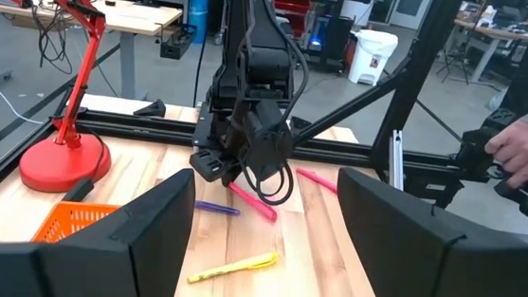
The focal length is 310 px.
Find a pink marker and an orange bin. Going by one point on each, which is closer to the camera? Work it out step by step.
Pink marker: at (244, 194), depth ≈ 56.4 cm
Orange bin: at (73, 216), depth ≈ 42.5 cm
Compare the depths: 42.5 < 56.4
Answer: orange bin
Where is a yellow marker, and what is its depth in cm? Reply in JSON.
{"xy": [264, 260], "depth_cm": 45.3}
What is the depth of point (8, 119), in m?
2.131
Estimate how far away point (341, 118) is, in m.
0.643
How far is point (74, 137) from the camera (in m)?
0.564
